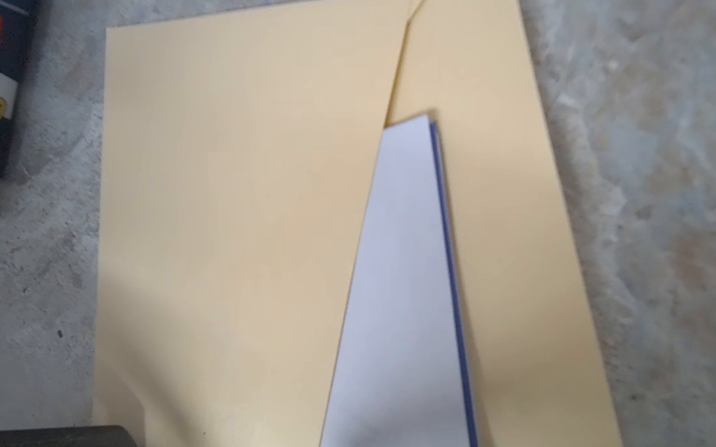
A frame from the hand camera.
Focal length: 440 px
Looking at this photo, what's the depth of the spot at pixel (527,124)?
Depth: 9.2 cm.
What's the depth of the spot at pixel (27,220) in this frame?
It's 17.4 cm away.
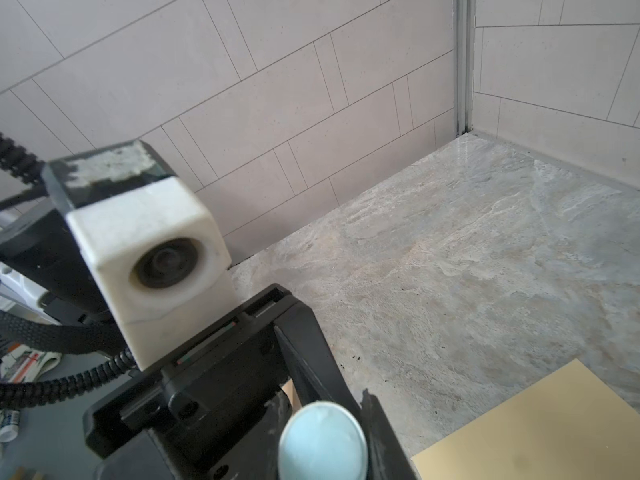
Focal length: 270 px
Looking at this photo, what's the depth of the spot at pixel (605,183)?
Depth: 44.6 cm.
What's the depth of the spot at pixel (622,394) in this frame?
It's 26.4 cm away.
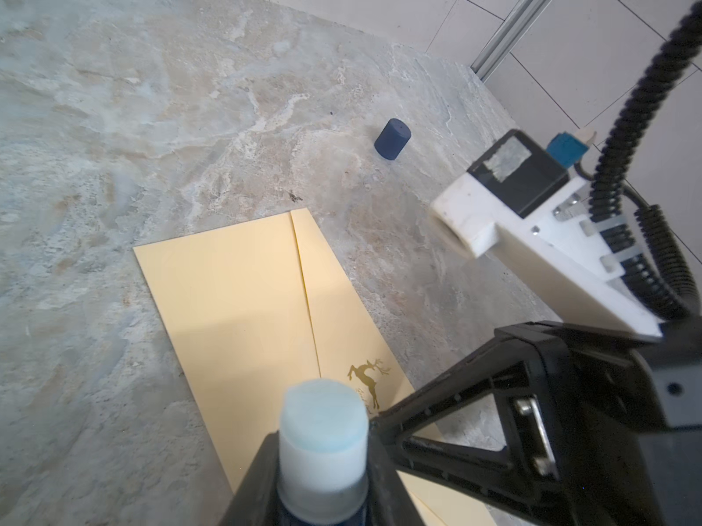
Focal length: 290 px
Looking at this photo, what's the depth of the spot at pixel (177,34)?
Depth: 23.8 cm.
What's the depth of the spot at pixel (456,344) in this frame?
It's 21.9 cm away.
